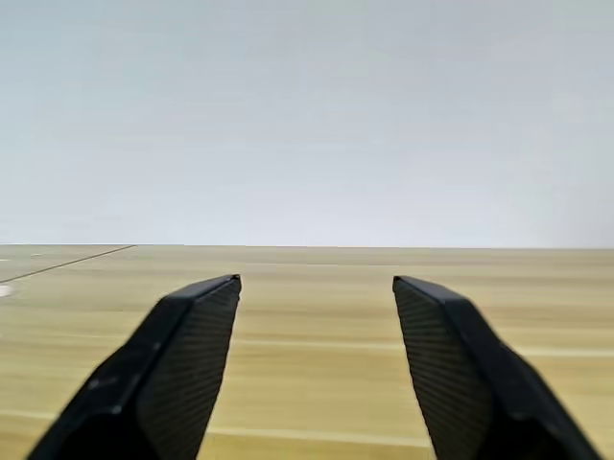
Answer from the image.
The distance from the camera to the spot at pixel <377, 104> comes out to 531 millimeters.
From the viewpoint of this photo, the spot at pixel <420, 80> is 515 millimeters away.
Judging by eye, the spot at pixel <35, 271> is 477 millimeters from the camera.
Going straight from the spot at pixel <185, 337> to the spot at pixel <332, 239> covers 546 millimeters.
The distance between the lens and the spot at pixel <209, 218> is 615 millimeters.
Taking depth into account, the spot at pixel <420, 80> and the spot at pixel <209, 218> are 481 millimeters apart.
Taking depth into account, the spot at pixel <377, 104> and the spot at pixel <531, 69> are 263 millimeters apart.
